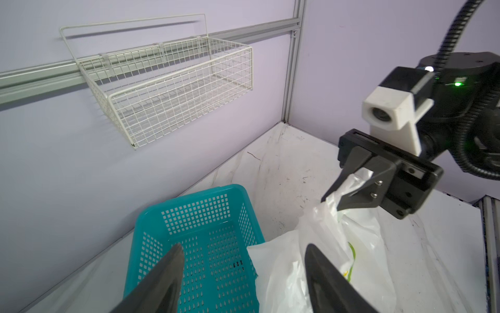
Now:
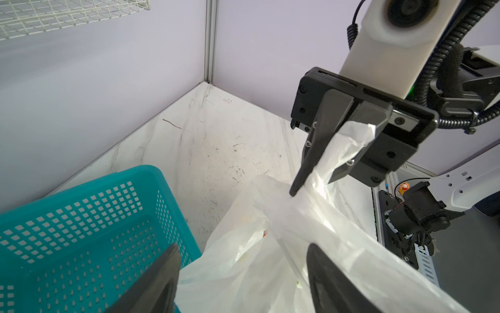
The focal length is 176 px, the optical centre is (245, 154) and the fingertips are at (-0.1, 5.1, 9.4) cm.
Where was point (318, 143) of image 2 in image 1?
[340, 178]
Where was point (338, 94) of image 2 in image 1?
[360, 149]
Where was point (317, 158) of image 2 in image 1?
[336, 188]
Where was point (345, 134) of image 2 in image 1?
[357, 175]
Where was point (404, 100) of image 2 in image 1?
[416, 157]
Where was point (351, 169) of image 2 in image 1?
[379, 202]
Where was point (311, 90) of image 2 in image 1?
[346, 145]
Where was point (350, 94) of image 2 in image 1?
[370, 150]
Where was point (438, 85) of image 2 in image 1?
[482, 142]
